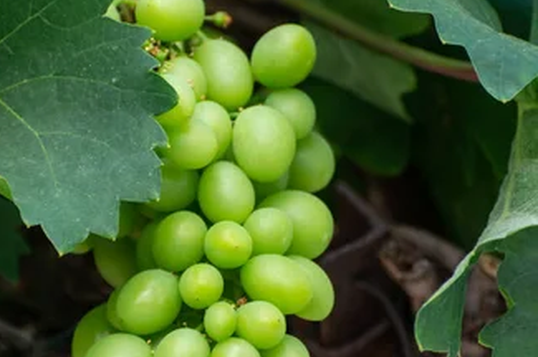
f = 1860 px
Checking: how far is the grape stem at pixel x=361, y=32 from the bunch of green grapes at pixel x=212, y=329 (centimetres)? 17.1 centimetres
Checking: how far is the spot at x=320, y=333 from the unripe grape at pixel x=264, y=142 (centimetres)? 16.2 centimetres
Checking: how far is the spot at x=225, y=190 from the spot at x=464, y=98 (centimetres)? 17.5 centimetres
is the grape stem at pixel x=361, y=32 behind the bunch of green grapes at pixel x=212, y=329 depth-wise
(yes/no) yes
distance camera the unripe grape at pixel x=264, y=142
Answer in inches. 20.5 inches
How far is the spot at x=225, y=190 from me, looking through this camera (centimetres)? 51.7 centimetres
